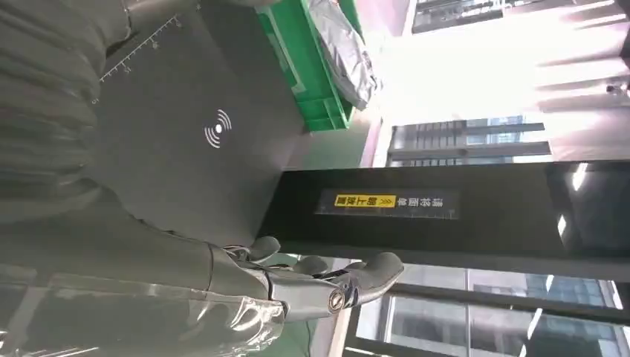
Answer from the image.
Find the distance between the surface at (x=106, y=86) and the camera. Give it in m.
roughly 0.26 m

Find the distance between the surface at (x=105, y=100) and the camera. Give it in m.
roughly 0.26 m

Find the distance between the surface at (x=119, y=50) and the camera. Give it in m.
roughly 0.26 m

Give an estimate of the distance between the surface at (x=119, y=50) and the surface at (x=105, y=100). Give it in m.
roughly 0.04 m

